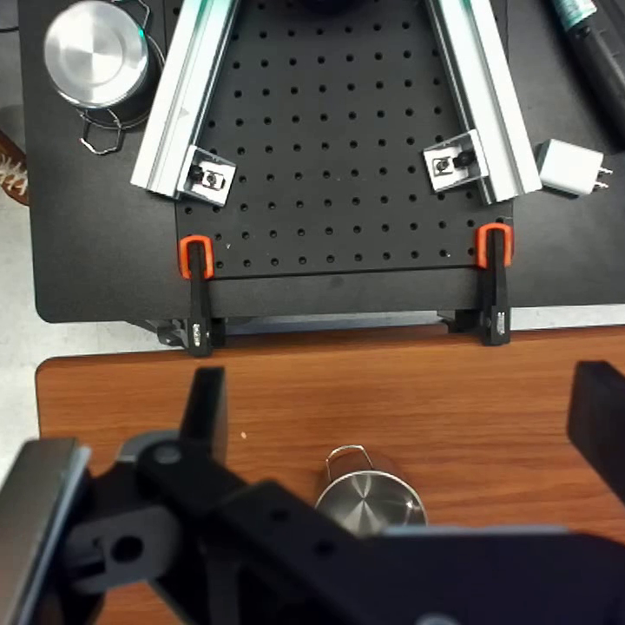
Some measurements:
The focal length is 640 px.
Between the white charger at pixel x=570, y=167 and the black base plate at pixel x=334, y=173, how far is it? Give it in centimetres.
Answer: Around 20.8 cm, point to point.
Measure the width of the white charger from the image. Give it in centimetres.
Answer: About 5.5 cm.
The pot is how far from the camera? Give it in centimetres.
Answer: Around 57.3 cm.
